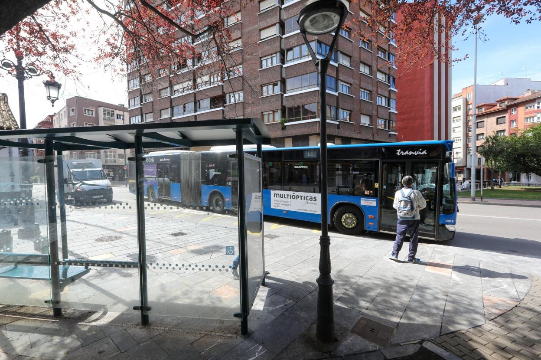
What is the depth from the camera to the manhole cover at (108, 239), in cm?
359.2
